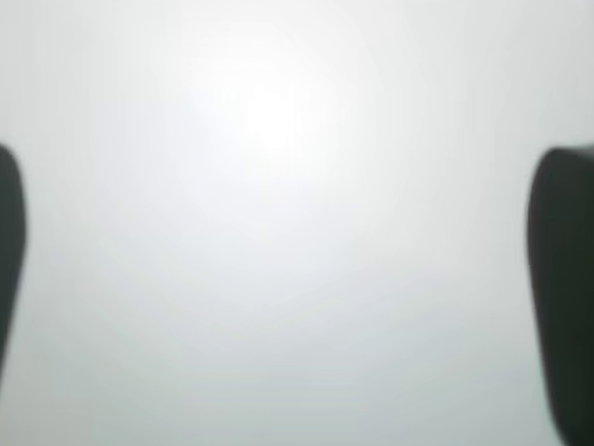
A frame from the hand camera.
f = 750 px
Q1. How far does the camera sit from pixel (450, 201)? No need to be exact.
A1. Depth: 0.25 meters.

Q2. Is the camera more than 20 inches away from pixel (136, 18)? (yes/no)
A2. No.

